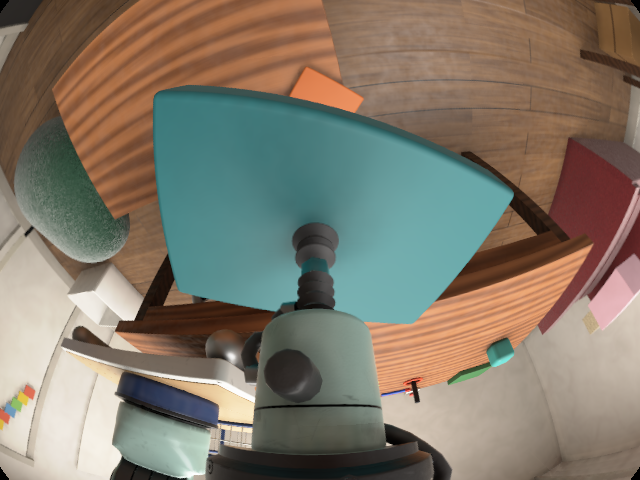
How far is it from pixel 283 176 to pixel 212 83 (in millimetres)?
446

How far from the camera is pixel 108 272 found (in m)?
1.357

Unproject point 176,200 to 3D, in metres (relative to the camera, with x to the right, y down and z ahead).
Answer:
(-0.074, -0.020, 0.106)

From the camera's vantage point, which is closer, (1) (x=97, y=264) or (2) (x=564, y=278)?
(2) (x=564, y=278)

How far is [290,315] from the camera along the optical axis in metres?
0.070

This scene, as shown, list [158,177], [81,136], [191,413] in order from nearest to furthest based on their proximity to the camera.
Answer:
[158,177]
[191,413]
[81,136]

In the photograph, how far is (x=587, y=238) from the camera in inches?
15.37

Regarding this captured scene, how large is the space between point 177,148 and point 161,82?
1.585 feet

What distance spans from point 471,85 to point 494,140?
337mm

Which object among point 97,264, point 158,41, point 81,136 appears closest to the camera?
point 158,41

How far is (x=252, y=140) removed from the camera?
0.090 m

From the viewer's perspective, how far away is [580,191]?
0.857 metres

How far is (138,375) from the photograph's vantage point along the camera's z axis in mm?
213

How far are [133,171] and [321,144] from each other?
2.107 feet

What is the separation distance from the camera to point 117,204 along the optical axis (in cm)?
53.0

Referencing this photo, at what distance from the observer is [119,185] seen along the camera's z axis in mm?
493

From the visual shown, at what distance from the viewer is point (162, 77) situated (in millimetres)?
342

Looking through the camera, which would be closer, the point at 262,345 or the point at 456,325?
the point at 262,345

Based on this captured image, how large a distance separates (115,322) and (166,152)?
2.500m

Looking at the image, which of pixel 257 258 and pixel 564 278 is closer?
pixel 257 258

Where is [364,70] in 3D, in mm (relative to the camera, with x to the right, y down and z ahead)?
(180, -685, 775)

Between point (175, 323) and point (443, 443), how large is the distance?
3998mm

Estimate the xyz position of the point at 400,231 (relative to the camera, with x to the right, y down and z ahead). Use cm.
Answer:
(4.3, -0.5, 12.3)
